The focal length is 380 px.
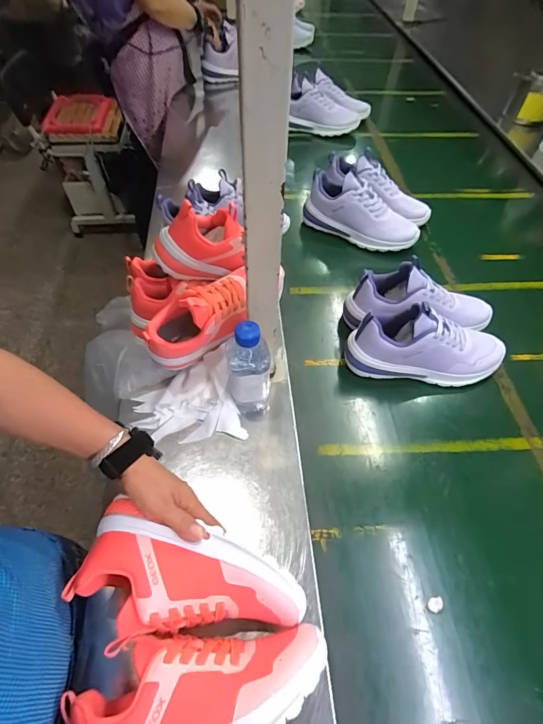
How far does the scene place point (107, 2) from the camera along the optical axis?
3.155ft

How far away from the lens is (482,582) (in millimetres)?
482

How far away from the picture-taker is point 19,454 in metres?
1.221

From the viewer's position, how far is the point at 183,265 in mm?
561

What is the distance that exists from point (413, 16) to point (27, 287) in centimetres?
226.2

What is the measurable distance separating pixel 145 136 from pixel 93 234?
0.756 meters

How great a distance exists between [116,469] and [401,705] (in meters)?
0.400

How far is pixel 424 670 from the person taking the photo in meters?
0.427

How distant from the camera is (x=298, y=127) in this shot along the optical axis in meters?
1.127

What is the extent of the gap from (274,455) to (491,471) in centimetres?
32.6

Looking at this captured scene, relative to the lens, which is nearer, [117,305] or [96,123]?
[117,305]

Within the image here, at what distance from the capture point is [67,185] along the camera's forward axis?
1.652 meters

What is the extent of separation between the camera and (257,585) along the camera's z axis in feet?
1.210

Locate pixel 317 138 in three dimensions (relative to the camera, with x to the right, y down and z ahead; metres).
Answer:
(0.137, -0.663, 1.127)

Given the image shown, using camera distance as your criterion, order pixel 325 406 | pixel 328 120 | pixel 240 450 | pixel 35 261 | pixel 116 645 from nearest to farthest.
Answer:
pixel 116 645
pixel 240 450
pixel 325 406
pixel 328 120
pixel 35 261

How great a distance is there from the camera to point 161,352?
0.518 metres

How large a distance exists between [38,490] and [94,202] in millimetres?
1237

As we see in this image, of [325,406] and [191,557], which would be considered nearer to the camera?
[191,557]

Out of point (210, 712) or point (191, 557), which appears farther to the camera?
point (191, 557)

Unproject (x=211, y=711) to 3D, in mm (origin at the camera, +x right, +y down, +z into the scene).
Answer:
(-49, 286, 311)

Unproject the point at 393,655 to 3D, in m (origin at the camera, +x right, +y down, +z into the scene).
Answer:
(0.140, 0.337, 0.436)

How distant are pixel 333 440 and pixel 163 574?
0.309m

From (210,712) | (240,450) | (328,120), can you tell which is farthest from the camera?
(328,120)
